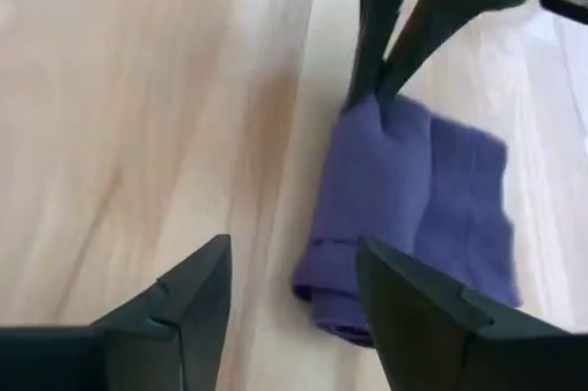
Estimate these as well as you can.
Q: How much farther forward along the tool axis is the cloth @ column 411, row 189 than the fingertips? Measure in inches. Round it. Digits only.
A: 3
Q: Does the end effector need a leftward or rightward shift to align with the cloth @ column 411, row 189?
A: right
